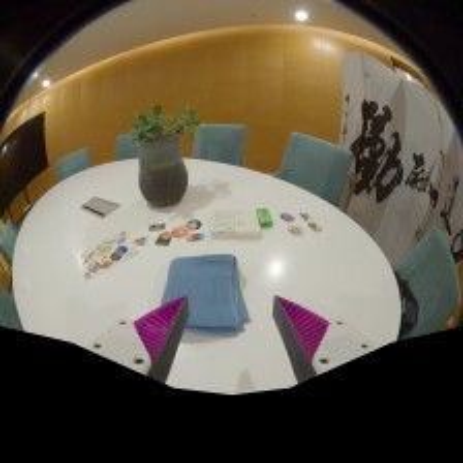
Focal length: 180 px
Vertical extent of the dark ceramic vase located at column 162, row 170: 10.3 inches.
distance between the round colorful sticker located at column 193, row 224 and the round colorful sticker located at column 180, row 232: 2.2 inches.
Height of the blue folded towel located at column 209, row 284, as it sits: 2.4 inches.
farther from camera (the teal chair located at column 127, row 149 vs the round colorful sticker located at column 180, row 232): The teal chair.
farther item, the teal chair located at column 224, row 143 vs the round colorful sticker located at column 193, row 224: The teal chair.
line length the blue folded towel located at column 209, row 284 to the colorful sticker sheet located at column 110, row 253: 14.1 inches.
